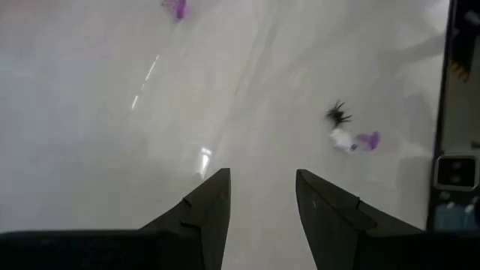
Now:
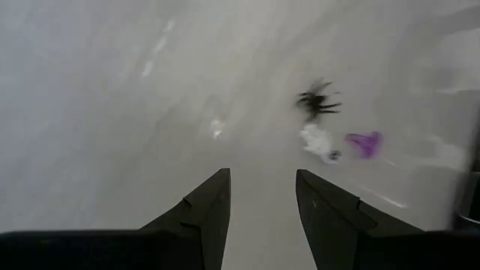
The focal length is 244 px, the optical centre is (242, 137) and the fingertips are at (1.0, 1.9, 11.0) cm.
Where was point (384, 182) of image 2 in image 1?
[384, 168]
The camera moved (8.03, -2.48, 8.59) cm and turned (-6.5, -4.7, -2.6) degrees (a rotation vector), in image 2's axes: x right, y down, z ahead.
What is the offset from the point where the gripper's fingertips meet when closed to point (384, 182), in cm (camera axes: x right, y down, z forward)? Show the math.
In image 1: (384, 168)
Lens distortion: small
Corrected for the turn = (384, 168) rotated by (6.5, 4.7, 2.6) degrees = (410, 148)
Disparity in y = 148 − 182 = -34 px
Pixels from centre = 148 − 137 = 11 px
Depth = (focal length × move down − pixels from centre × move ahead) ÷ disparity = (244 × (-2.48) − 11 × 8.59) ÷ (-34) = (-605.12 − 94.49) ÷ (-34) = -699.61 ÷ (-34) = 20.6 cm
Right of the camera = (x − centre x) × depth ÷ focal length = (384 − 242) × 20.6 ÷ 244 = 12.0 cm
Down from the camera = (y − centre y) × depth ÷ focal length = (182 − 137) × 20.6 ÷ 244 = 3.8 cm
Offset = (right, down, depth) − fingertips = (12.0, 3.8, 20.6) − (1.0, 1.9, 11.0) = (11.0, 1.9, 9.6) cm
Between the fingers? no
